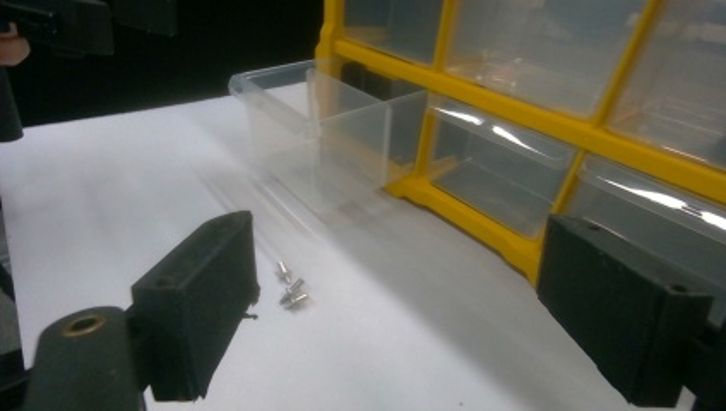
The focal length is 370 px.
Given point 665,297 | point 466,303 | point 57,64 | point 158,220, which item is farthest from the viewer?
point 57,64

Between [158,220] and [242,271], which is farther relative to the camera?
[158,220]

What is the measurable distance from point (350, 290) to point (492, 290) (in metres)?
0.104

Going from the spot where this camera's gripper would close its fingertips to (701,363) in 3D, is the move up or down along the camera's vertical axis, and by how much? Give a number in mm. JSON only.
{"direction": "down", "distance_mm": 19}

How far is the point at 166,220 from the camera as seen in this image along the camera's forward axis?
309 mm

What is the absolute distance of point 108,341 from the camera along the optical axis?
2.19 inches

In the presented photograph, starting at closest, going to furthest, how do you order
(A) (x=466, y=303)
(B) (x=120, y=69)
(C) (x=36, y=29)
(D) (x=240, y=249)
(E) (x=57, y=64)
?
(D) (x=240, y=249), (C) (x=36, y=29), (A) (x=466, y=303), (E) (x=57, y=64), (B) (x=120, y=69)

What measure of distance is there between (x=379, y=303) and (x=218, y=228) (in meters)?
0.185

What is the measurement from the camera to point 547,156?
9.36 inches

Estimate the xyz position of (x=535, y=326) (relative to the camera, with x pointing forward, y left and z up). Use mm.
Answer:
(247, -115, -81)

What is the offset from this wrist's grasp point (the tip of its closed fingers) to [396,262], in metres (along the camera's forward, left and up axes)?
(0.173, -0.017, -0.038)

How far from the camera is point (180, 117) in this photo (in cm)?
46.9

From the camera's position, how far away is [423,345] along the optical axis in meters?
0.229

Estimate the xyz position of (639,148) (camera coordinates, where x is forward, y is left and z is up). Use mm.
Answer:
(200, -150, 31)

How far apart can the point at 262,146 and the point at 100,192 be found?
15.2cm

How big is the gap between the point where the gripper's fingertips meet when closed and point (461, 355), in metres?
0.150

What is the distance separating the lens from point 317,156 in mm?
260

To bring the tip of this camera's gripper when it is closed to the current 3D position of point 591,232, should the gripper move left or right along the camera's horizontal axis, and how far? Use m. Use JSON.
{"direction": "right", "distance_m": 0.042}

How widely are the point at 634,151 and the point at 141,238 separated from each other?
338 millimetres

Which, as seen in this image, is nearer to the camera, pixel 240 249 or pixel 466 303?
pixel 240 249

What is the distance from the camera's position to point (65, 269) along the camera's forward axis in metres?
0.259

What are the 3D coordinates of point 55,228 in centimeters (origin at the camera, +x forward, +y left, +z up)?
(29.1, 24.1, -1.8)

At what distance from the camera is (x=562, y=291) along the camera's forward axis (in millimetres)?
86

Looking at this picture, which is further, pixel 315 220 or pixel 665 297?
pixel 315 220

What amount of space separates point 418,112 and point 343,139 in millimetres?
74

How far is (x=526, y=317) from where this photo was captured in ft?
0.829

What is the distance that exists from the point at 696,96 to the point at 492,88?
0.366 feet
